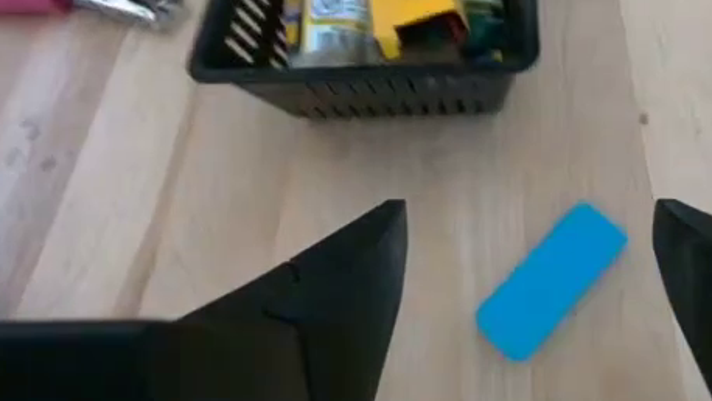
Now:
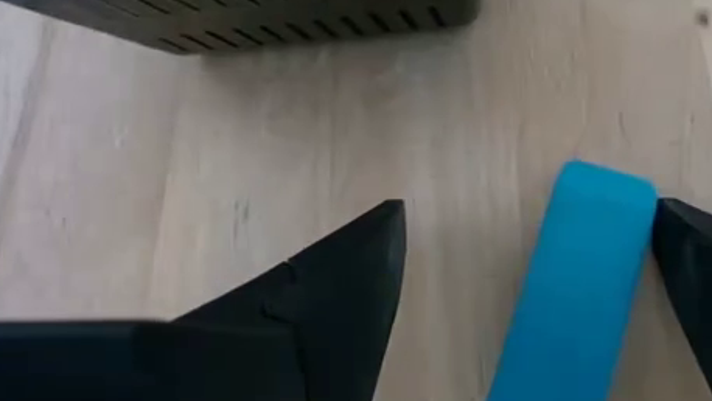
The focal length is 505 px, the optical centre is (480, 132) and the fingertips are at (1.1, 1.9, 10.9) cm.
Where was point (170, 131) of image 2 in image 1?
[286, 169]
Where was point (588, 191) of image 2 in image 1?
[580, 221]
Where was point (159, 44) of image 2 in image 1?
[295, 112]
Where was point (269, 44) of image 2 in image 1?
[362, 116]
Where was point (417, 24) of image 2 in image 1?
[465, 109]
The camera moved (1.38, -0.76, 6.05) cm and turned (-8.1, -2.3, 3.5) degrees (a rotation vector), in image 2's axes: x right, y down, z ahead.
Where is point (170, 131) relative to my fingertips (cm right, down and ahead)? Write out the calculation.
Match in image 1: (286, 169)
Lens distortion: small
With the camera's turn undone = (286, 169) rotated by (8.1, 2.3, -3.5) degrees = (310, 108)
Parallax in x = 310 - 170 = 140 px
Pixels from centre = 310 - 480 = -170 px
Depth = (focal length * move right - pixels from centre * move ahead) / parallax = (505 * 1.38 - (-170) * 6.05) / 140 = (696.9 - (-1028.5)) / 140 = 1725.4 / 140 = 12.3 cm
Right of the camera = (x - centre x) * depth / focal length = (170 - 480) * 12.3 / 505 = -7.6 cm
Down from the camera = (y - centre y) * depth / focal length = (131 - 132) * 12.3 / 505 = 0.0 cm
From the fingertips = (right, down, depth) - fingertips = (-7.6, 0.0, 12.3) - (1.1, 1.9, 10.9) = (-8.7, -1.9, 1.4) cm
Is that point where the fingertips would close? no
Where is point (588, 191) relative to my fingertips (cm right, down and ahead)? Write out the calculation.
Match in image 1: (580, 221)
Lens distortion: small
With the camera's turn undone = (580, 221) rotated by (8.1, 2.3, -3.5) degrees = (603, 142)
Parallax in y = 142 - 191 = -49 px
Pixels from centre = 142 - 132 = 10 px
Depth = (focal length * move down - pixels from centre * move ahead) / parallax = (505 * (-0.76) - 10 * 6.05) / (-49) = (-383.8 - 60.5) / (-49) = -444.3 / (-49) = 9.1 cm
Right of the camera = (x - centre x) * depth / focal length = (588 - 480) * 9.1 / 505 = 1.9 cm
Down from the camera = (y - centre y) * depth / focal length = (191 - 132) * 9.1 / 505 = 1.1 cm
From the fingertips = (right, down, depth) - fingertips = (1.9, 1.1, 9.1) - (1.1, 1.9, 10.9) = (0.8, -0.8, -1.8) cm
Is that point where the fingertips would close? maybe
